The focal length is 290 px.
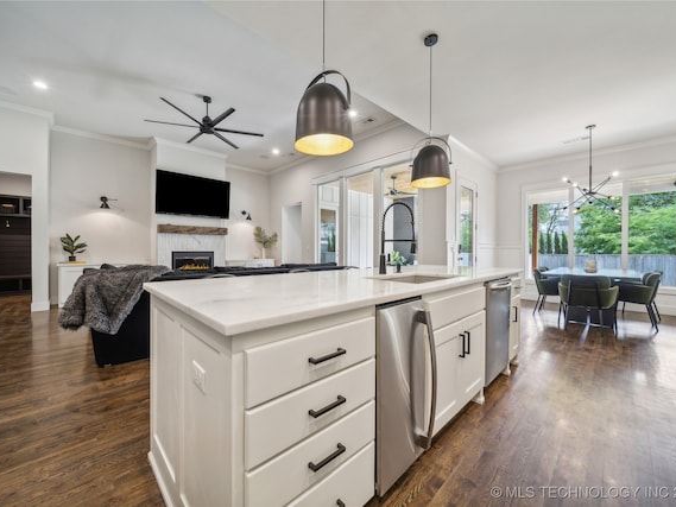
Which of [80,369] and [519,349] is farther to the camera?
[519,349]

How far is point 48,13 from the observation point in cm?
267

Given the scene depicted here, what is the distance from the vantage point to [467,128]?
446cm

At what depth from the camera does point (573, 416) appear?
1.97 meters

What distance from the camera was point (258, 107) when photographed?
457 centimetres

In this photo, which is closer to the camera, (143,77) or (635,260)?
(143,77)

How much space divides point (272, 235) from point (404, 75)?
5.79 metres

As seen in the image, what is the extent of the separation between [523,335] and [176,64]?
17.9ft

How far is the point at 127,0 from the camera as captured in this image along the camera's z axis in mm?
2518

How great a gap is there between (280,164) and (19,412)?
678 centimetres

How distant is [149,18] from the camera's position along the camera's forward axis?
107 inches

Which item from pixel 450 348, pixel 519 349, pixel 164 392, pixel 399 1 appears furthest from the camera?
pixel 519 349

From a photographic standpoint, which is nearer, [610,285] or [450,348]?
[450,348]

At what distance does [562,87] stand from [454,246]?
2.41 m

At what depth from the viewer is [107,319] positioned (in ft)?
7.68

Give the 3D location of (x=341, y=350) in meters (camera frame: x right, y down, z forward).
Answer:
(0.01, 0.34, 1.00)

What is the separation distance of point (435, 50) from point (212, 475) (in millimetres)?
3340

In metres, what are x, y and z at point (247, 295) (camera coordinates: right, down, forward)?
(-0.37, 0.17, 1.15)

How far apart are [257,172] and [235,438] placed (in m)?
8.13

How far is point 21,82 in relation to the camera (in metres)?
3.82

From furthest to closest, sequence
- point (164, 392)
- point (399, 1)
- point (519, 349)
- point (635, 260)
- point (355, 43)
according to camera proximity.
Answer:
1. point (635, 260)
2. point (519, 349)
3. point (355, 43)
4. point (399, 1)
5. point (164, 392)

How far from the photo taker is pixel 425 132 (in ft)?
15.1

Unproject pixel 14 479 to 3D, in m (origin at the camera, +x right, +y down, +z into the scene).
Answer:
(-1.52, 1.06, 1.30)
